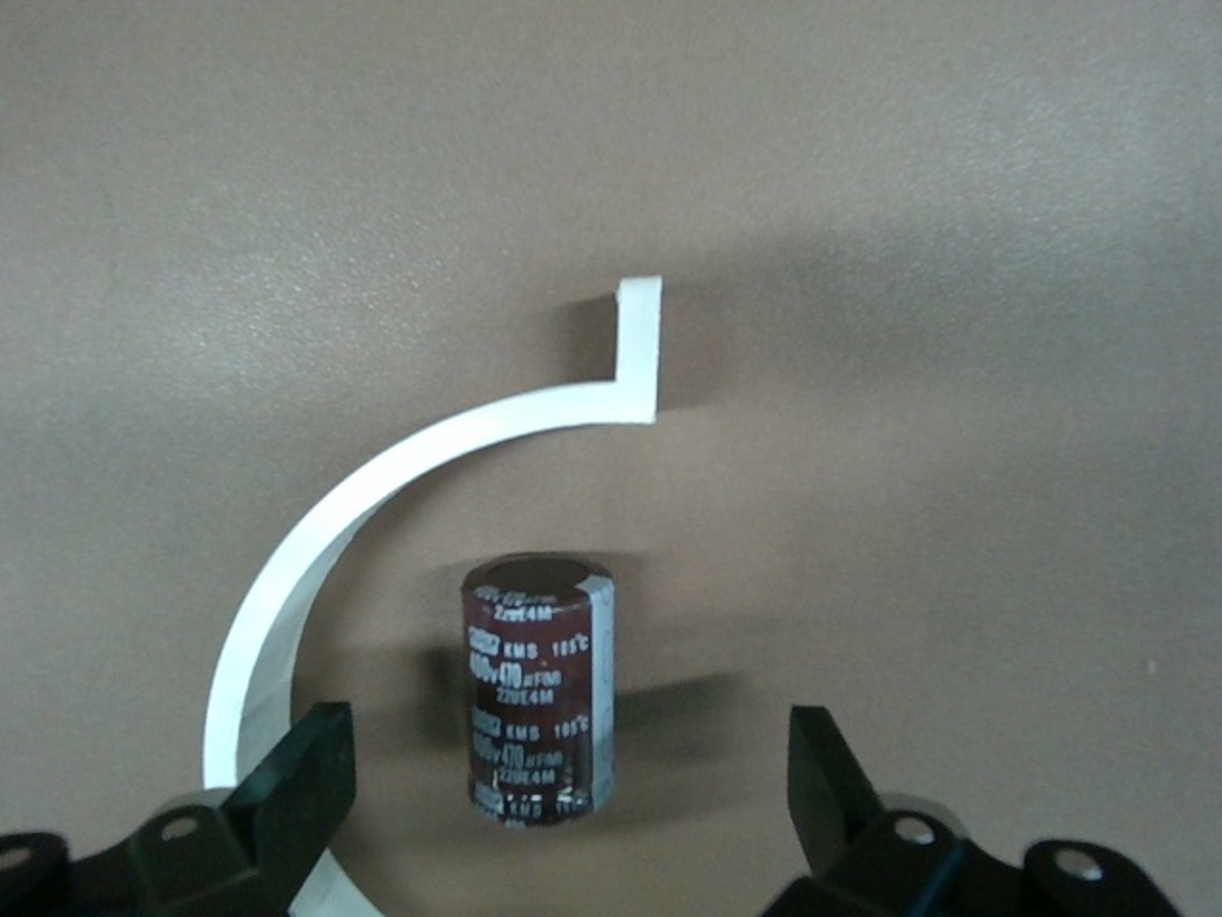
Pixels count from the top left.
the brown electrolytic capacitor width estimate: 3 cm
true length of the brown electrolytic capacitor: 5 cm
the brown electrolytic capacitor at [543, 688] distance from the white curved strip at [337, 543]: 5 cm
